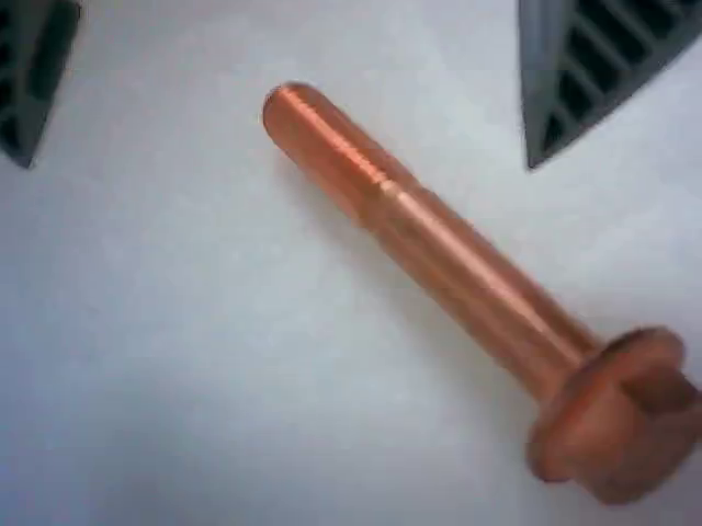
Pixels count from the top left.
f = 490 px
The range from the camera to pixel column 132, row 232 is 150 millimeters.
